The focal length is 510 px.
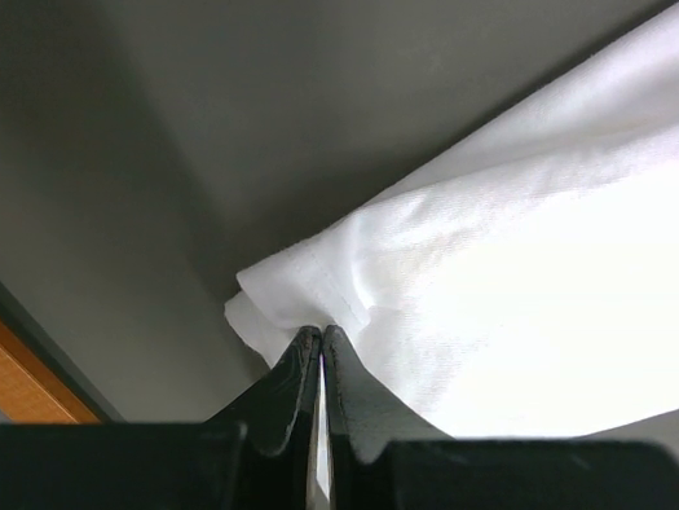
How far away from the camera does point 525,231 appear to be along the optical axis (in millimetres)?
142

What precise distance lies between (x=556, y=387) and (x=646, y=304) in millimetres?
42

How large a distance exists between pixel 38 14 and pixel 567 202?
0.149 metres

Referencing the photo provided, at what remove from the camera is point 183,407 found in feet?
0.655

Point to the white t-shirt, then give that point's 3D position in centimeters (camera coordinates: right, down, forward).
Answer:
[545, 288], at (6.3, 1.0, 15.7)

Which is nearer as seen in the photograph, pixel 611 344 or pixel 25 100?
pixel 25 100

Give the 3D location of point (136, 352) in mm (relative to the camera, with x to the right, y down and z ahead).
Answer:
(-77, 37, 186)

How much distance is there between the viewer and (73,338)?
0.595 feet

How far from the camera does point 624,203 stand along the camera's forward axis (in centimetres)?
13.7

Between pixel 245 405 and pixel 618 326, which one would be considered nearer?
pixel 245 405

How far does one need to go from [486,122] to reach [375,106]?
3.3cm

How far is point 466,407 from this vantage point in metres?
0.178

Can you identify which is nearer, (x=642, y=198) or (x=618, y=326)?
(x=642, y=198)

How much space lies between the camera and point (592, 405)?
0.632 feet

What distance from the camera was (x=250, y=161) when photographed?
153mm

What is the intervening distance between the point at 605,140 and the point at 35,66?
15.7 cm

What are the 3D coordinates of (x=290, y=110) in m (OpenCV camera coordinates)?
(-0.014, -0.041, 0.146)

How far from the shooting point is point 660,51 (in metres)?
0.137
